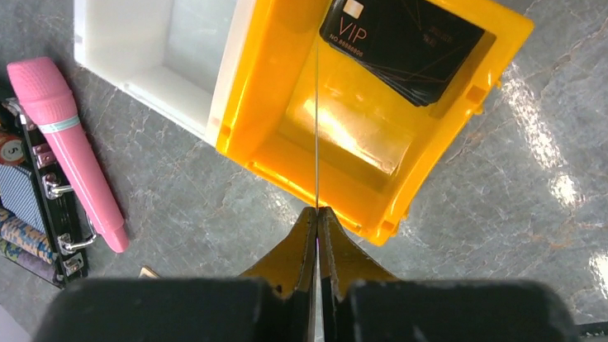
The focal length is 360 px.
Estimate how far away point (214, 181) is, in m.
0.356
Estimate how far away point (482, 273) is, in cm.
28.9
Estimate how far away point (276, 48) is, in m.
0.202
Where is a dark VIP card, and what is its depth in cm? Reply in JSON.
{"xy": [406, 39], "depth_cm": 21.6}
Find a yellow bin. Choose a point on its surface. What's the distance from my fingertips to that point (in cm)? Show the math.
Where the fingertips would meet: pixel (318, 213), depth ~ 14.9 cm
Yellow bin: pixel (387, 137), depth ~ 26.5 cm
Ahead = object depth - fingertip depth = 26.5 - 14.9 = 11.6 cm
Right of the fingertips ~ 5.0 cm
Down from the fingertips ~ -4.3 cm
Distance = sqrt(ahead**2 + right**2 + down**2) = sqrt(11.6**2 + 5.0**2 + (-4.3)**2) = 13.3 cm
